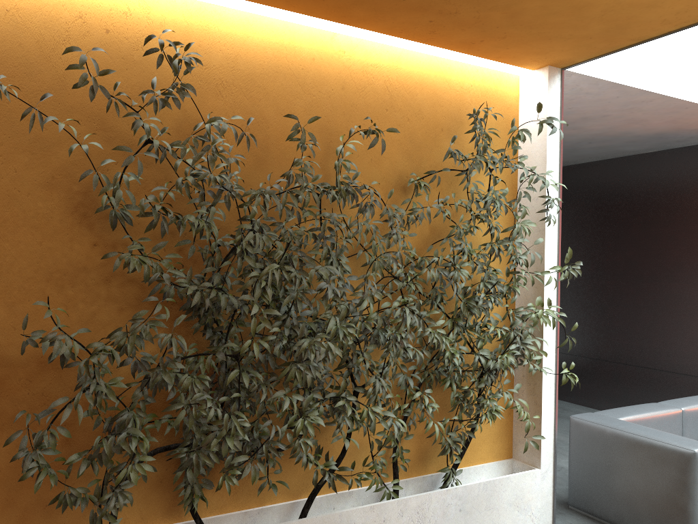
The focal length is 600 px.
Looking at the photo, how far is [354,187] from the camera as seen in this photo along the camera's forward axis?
10.5 feet

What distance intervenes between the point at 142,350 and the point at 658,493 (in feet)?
10.2

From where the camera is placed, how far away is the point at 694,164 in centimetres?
628

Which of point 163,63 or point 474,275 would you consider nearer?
point 163,63

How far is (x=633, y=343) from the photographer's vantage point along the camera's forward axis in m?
6.86

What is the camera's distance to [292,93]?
328 centimetres

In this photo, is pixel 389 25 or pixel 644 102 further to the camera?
pixel 644 102

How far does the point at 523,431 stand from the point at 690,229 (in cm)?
362

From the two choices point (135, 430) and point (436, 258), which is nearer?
point (135, 430)

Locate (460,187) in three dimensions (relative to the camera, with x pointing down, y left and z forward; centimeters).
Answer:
(-47, -71, 386)

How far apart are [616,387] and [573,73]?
4.36 meters

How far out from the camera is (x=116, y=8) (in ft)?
9.29

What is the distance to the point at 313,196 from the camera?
299cm

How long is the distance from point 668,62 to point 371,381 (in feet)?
11.2

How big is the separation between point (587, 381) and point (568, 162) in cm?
270

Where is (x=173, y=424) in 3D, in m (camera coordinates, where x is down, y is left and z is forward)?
(0.68, 0.73, 2.52)

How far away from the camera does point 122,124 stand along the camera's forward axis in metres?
2.85

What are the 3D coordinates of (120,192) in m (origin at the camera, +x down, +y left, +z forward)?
(-0.31, 1.01, 2.68)

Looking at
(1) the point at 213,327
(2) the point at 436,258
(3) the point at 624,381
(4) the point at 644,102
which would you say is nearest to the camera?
(1) the point at 213,327

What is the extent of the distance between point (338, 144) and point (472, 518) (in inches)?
92.2

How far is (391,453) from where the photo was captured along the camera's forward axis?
11.9ft

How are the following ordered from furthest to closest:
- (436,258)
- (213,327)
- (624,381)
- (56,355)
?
(624,381) → (436,258) → (213,327) → (56,355)

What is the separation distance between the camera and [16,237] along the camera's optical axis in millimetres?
2637
